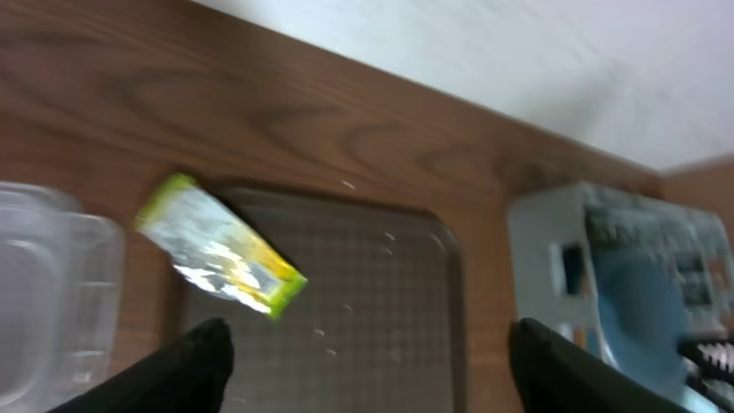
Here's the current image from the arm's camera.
What is the forward (approach-axis) distance from the jaw tips to the yellow-green snack wrapper (centimeters)? A rough figure will do. Number only. -> 17
Does the yellow-green snack wrapper sit on the left-hand side of the gripper in this picture? Yes or no? -> Yes.
